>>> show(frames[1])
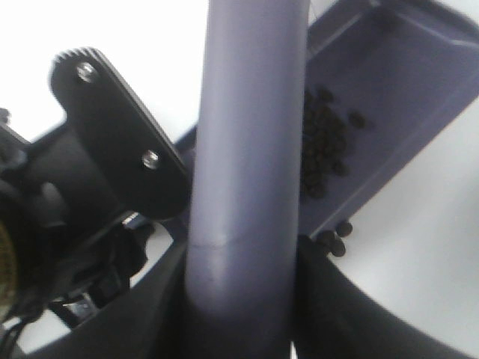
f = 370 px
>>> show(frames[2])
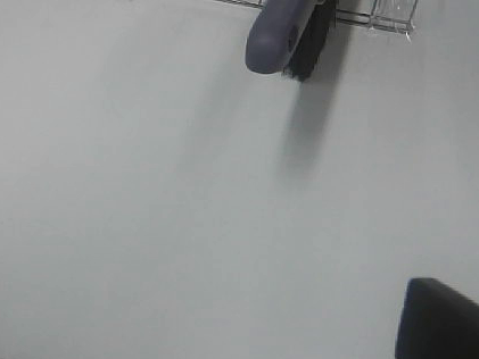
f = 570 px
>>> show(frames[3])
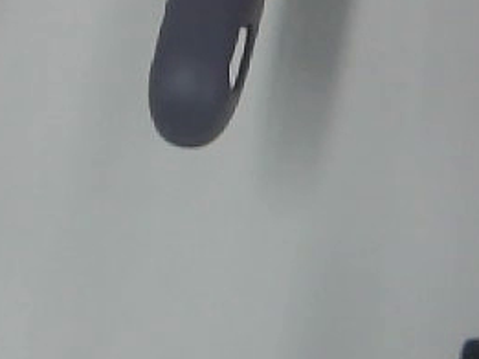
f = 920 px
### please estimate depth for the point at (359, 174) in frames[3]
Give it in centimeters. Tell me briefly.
Somewhere near 39.5 cm.

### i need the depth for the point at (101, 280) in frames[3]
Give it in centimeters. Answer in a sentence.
The camera is 38.4 cm from the point at (101, 280) in frames[3].

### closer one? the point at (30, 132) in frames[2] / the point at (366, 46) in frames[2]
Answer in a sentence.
The point at (30, 132) in frames[2] is closest.

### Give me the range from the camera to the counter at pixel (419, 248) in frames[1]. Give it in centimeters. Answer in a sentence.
I'd say 21.6 cm.

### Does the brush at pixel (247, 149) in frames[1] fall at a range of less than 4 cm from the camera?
no

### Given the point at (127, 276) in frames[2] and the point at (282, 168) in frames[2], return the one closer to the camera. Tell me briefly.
The point at (127, 276) in frames[2], I think.

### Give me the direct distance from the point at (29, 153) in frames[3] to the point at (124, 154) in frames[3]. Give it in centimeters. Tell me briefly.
Around 4.1 cm, point to point.

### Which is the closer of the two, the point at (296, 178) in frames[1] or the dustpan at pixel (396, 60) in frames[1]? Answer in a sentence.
The point at (296, 178) in frames[1] is closer to the camera.

